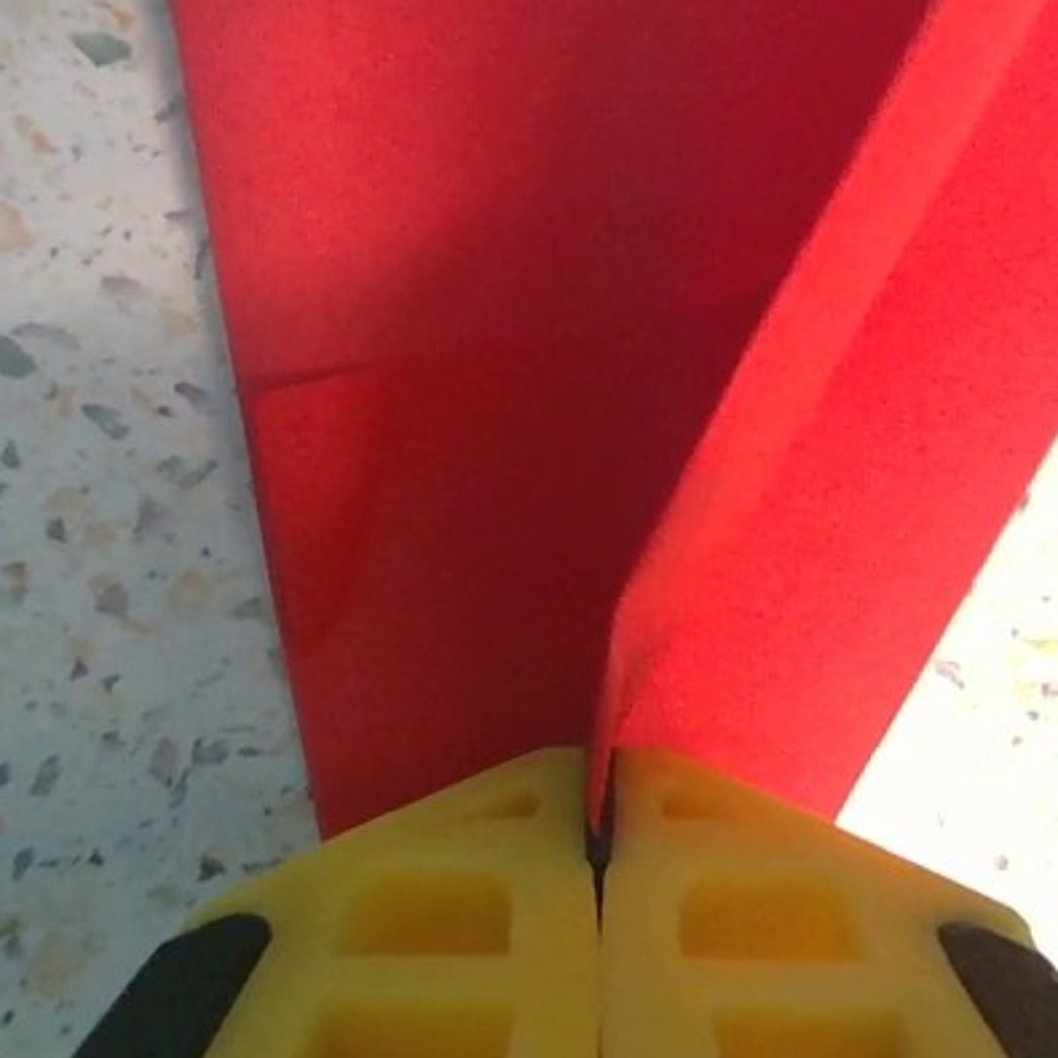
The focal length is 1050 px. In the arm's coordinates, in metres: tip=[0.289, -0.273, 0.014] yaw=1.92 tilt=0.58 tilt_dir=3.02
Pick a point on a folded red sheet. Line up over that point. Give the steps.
Folded red sheet: pixel (537, 186)
Where the gripper would land: (590, 796)
Offset right in the image ≈ -0.006 m
Offset up in the image ≈ 0.056 m
Image right, in the arm's axes = (cos(yaw), sin(yaw)) = (cos(1.92), sin(1.92)) = (-0.342, 0.940)
Image up, in the arm's axes = (-sin(yaw), cos(yaw)) = (-0.940, -0.342)
Move = offset right · image right + offset up · image up = -0.006 · (-0.342, 0.940) + 0.056 · (-0.940, -0.342) = (-0.051, -0.025) m
New position = tip + move = (0.289, -0.273) + (-0.051, -0.025) = (0.238, -0.298) m
Length of the move = √((-0.051)² + (-0.025)²) = 0.057 m
Lined up already (within 0.02 m)? 0.057 ≥ 0.02, so no
